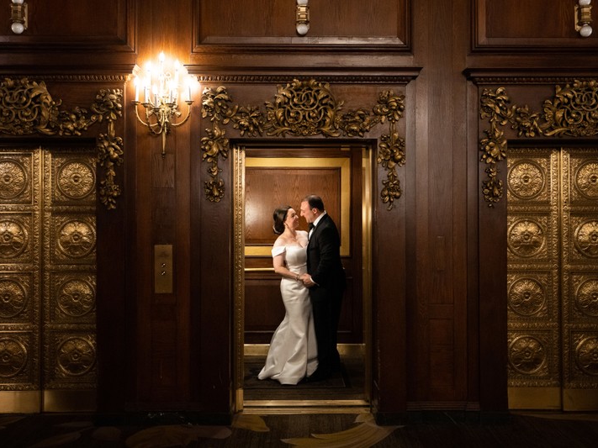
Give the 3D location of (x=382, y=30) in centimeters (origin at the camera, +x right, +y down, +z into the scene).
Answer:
(69, -160, 432)

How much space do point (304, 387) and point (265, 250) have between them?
200cm

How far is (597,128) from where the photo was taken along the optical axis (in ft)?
14.0

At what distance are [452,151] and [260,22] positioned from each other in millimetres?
1915

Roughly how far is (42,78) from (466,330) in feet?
13.3

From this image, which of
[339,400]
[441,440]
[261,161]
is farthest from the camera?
[261,161]

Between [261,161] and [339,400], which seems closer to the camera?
[339,400]

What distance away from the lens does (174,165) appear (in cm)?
429

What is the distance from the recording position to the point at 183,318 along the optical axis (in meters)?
4.31

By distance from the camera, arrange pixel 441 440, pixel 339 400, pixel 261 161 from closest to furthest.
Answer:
pixel 441 440, pixel 339 400, pixel 261 161

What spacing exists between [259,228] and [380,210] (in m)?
2.68

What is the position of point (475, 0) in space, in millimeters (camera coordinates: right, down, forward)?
(1449, -1835, 4260)

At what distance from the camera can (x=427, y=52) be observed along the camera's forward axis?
14.1 feet

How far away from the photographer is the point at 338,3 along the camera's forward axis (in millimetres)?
4332

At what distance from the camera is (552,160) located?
14.9 ft

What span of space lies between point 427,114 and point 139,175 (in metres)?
2.43

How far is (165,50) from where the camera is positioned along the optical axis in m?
4.30

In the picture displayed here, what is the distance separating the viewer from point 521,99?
4279mm

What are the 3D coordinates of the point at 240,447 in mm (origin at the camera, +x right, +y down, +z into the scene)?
(-430, 1635, 3816)

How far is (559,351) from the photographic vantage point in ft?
14.9

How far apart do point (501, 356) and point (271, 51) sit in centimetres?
316

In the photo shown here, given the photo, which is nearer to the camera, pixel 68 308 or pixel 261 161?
pixel 68 308

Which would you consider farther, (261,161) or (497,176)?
(261,161)
